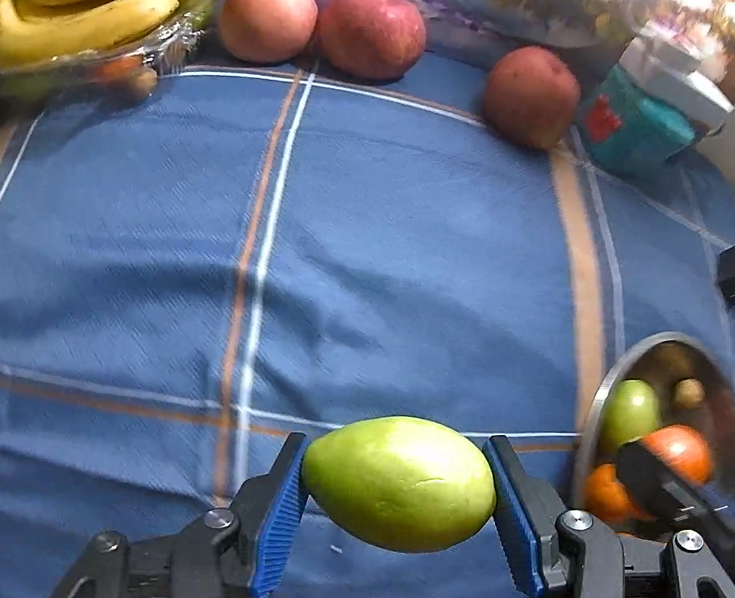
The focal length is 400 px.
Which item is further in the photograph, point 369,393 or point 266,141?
point 266,141

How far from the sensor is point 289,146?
227mm

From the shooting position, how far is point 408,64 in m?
0.253

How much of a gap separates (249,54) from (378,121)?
107 mm

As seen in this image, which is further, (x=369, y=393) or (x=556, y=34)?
(x=556, y=34)

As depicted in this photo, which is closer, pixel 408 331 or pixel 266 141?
pixel 408 331

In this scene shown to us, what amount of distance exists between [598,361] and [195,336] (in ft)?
0.782

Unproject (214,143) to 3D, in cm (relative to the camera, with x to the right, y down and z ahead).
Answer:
(-9.3, -9.6, 21.7)

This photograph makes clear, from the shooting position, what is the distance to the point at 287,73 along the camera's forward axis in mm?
249

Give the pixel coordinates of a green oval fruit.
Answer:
(399, 484)

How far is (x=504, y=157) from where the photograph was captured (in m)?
0.266

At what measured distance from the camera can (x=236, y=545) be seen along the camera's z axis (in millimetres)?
67

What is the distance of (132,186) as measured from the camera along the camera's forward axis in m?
0.197

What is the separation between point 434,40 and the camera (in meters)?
0.292

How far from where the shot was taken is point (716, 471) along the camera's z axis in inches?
8.62

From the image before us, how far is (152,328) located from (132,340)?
0.039 feet

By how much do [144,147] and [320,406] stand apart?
0.188m

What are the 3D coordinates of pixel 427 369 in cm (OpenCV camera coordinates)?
(3.0, 3.6, 19.9)
